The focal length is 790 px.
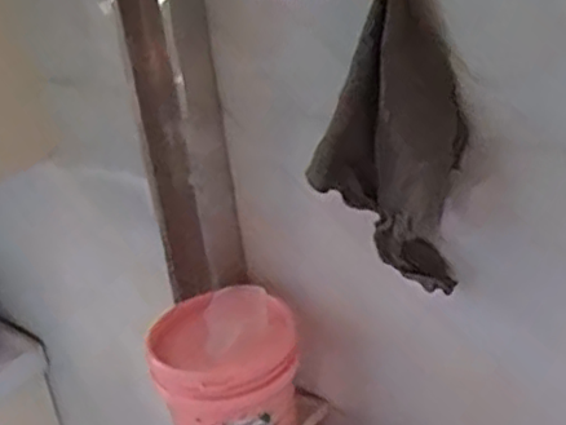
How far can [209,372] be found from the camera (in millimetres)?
606

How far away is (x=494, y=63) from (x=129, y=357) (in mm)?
762

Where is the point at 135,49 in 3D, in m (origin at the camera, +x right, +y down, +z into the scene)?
(-0.124, -0.137, 0.669)

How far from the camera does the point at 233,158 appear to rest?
70.7 centimetres

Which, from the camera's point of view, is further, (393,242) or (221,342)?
(221,342)

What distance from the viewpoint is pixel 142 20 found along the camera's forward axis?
25.73 inches

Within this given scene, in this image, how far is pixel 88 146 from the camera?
3.235 ft

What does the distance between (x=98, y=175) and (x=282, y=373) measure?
19.60 inches

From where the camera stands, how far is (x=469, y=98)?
0.51m

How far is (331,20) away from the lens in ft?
1.88

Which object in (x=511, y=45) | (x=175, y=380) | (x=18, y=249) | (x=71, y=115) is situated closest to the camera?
(x=511, y=45)

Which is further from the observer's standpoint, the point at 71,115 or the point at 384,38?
the point at 71,115

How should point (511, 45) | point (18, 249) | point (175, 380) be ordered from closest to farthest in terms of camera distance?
point (511, 45)
point (175, 380)
point (18, 249)

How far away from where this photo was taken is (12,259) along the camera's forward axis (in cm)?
105.4

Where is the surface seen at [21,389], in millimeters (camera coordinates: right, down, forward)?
(-351, 238, 1066)

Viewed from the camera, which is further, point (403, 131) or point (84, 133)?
point (84, 133)

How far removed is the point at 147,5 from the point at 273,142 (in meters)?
0.15

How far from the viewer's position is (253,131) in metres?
0.69

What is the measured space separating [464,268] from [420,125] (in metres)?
0.12

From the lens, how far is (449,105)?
1.681 feet

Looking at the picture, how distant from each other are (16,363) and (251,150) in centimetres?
56.0

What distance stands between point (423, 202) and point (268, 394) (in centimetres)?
21.3

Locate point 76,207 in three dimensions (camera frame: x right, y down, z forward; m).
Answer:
(-0.272, -0.007, 1.049)
